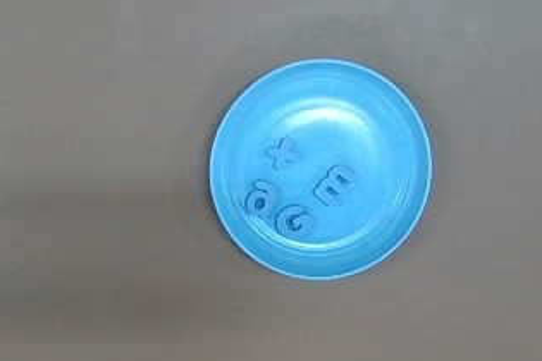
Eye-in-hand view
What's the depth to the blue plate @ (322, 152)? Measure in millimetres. Roughly 604 mm from the viewpoint.
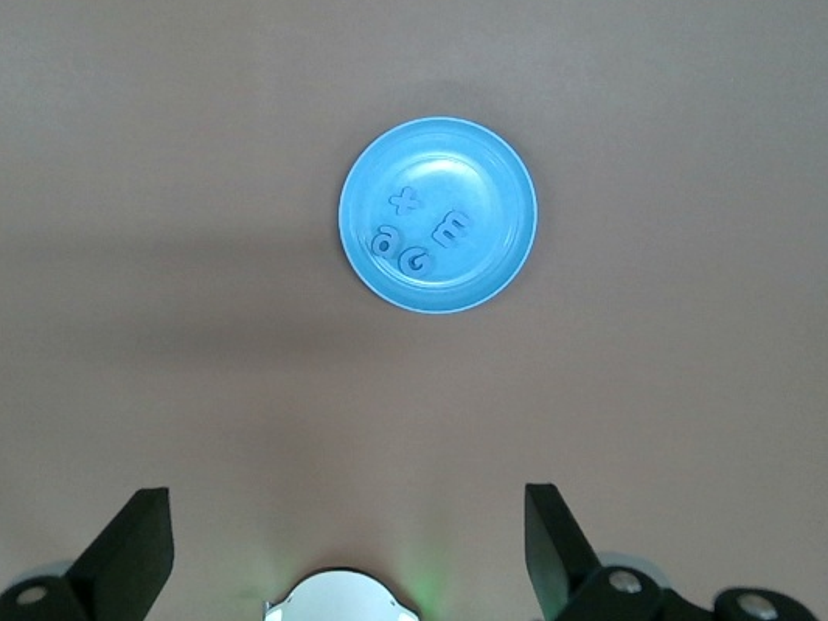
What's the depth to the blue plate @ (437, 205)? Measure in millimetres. Roughly 613 mm from the viewpoint.
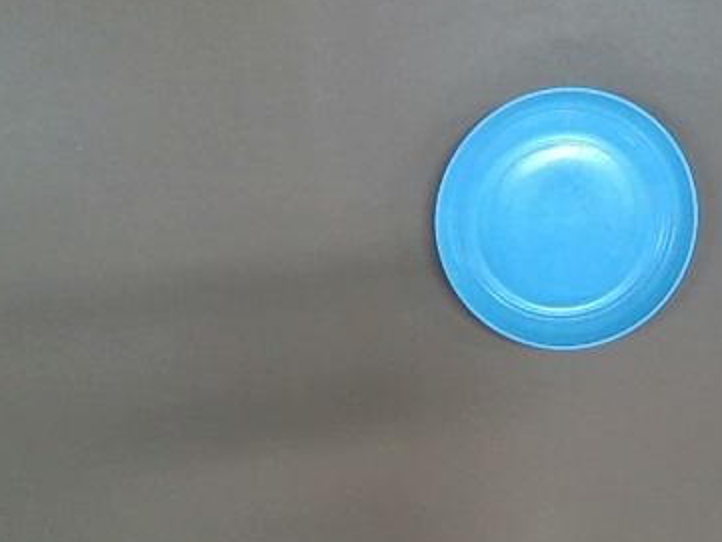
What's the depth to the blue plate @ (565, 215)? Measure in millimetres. Roughly 596 mm from the viewpoint.
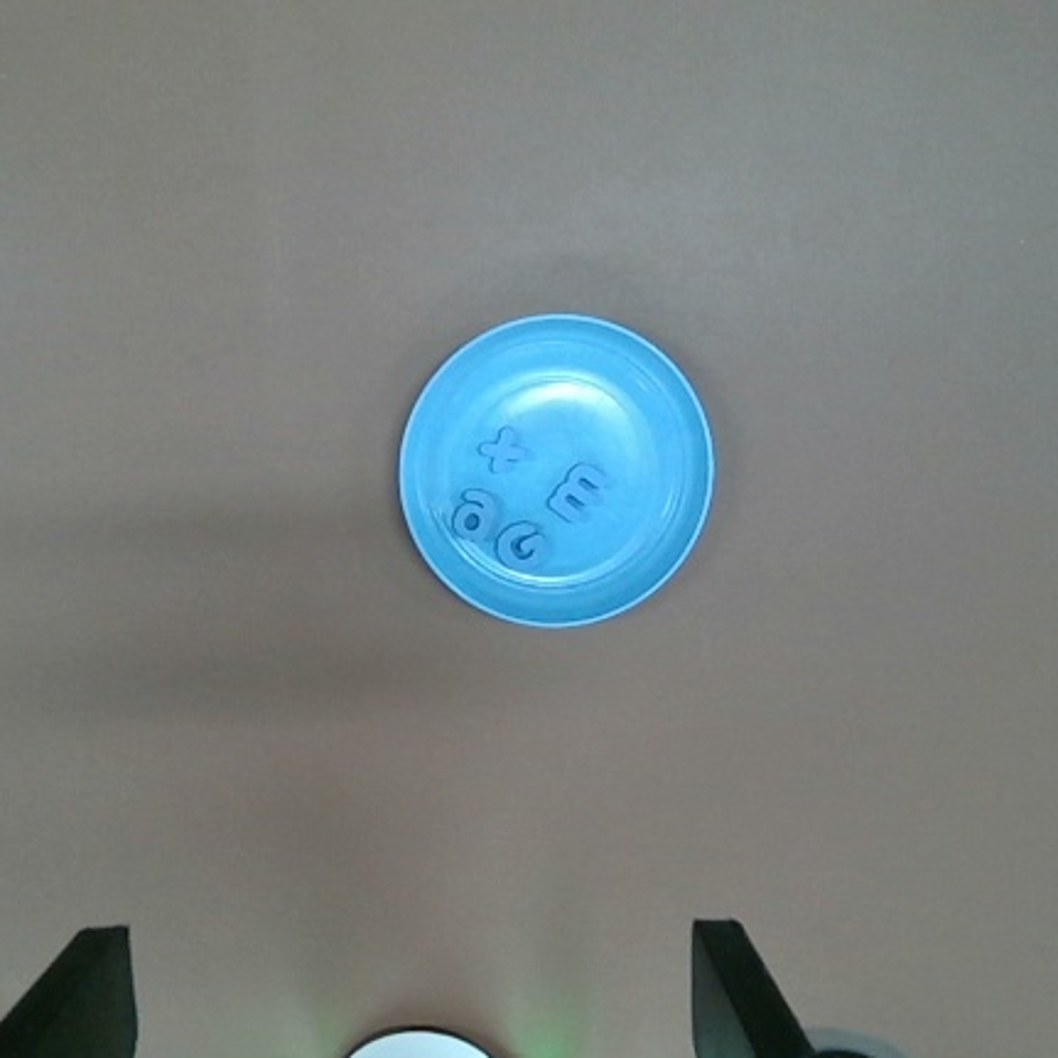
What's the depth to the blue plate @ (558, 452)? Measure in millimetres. Roughly 610 mm from the viewpoint.
